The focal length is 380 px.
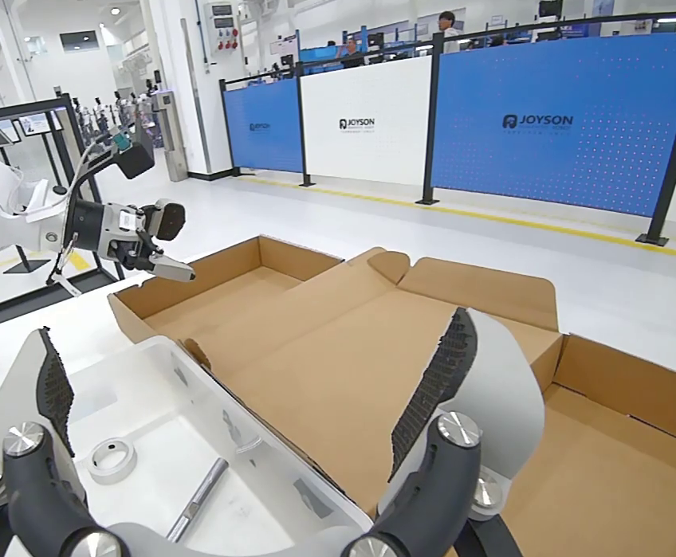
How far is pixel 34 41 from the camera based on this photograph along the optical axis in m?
4.43

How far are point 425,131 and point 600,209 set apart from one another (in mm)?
1310

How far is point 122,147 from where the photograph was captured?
37.1 centimetres

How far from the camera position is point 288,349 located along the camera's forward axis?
45.0 cm

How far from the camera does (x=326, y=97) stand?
373.7 centimetres

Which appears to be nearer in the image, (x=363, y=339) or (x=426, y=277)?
(x=363, y=339)

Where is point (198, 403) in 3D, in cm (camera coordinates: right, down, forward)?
(-14.9, 13.7, 38.2)

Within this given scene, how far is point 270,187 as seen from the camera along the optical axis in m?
4.17

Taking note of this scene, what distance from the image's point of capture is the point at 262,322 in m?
0.48

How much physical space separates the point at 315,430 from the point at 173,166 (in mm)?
5135

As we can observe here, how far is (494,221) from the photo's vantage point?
2.92 meters

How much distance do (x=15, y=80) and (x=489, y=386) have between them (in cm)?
618.2

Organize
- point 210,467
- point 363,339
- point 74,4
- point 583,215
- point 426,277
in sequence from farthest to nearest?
point 74,4 → point 583,215 → point 426,277 → point 363,339 → point 210,467

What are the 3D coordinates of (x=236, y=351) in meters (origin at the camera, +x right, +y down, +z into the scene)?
(-0.122, 0.090, 0.434)

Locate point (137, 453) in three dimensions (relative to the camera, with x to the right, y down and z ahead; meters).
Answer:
(-0.213, 0.189, 0.366)

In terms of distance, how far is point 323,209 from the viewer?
3410 mm

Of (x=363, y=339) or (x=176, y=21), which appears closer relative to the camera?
(x=363, y=339)

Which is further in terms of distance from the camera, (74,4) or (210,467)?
(74,4)

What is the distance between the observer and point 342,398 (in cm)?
36.9

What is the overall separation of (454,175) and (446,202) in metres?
0.21

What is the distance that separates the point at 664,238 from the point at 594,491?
2772 mm

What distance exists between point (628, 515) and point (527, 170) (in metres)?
2.92

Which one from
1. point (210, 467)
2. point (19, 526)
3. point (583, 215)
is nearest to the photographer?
point (19, 526)
